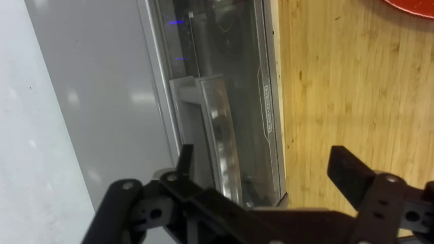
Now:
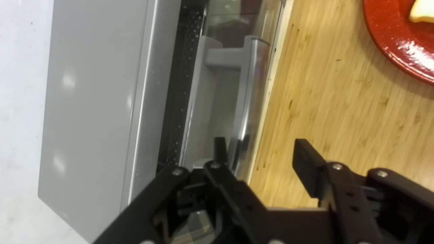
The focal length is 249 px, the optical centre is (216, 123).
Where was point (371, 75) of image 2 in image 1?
[375, 24]
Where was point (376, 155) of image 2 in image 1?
[400, 101]
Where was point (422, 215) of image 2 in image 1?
on the gripper
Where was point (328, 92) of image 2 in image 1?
[335, 53]
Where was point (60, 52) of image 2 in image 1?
[74, 109]
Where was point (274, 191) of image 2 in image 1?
[308, 160]
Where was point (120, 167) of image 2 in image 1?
hidden
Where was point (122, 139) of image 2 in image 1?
hidden
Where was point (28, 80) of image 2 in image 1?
[52, 139]
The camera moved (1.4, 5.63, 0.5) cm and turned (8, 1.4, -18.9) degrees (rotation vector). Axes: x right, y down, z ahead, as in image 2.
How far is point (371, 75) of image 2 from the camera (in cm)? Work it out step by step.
Match in image 1: (375, 24)
Lens distortion: small
Without the rotation = (375, 24) rotated by (-8, -1.4, 18.9) degrees = (379, 115)
Parallax in y = 115 - 75 = 40 px
Pixels from centre = 115 - 123 = -8 px
Depth = (focal length * move down - pixels from centre * move ahead) / parallax = (249 * 5.63 - (-8) * 0.5) / 40 = (1401.87 - (-4)) / 40 = 1405.87 / 40 = 35.1 cm
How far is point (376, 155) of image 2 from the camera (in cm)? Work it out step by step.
Match in image 1: (400, 101)
Lens distortion: small
Without the rotation = (400, 101) rotated by (-8, -1.4, 18.9) degrees = (385, 195)
Parallax in y = 195 - 155 = 40 px
Pixels from centre = 195 - 123 = 72 px
Depth = (focal length * move down - pixels from centre * move ahead) / parallax = (249 * 5.63 - 72 * 0.5) / 40 = (1401.87 - 36) / 40 = 1365.87 / 40 = 34.1 cm
